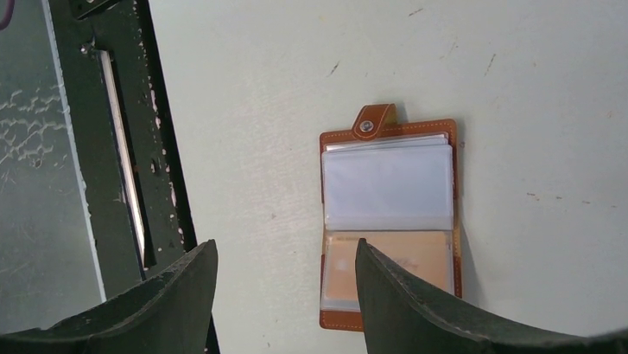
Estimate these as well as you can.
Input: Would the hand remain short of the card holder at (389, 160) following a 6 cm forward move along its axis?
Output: yes
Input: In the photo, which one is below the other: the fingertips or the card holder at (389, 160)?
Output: the fingertips
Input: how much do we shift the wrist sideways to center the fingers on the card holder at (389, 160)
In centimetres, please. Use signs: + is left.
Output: -7.7
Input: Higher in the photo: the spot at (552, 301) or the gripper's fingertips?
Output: the gripper's fingertips
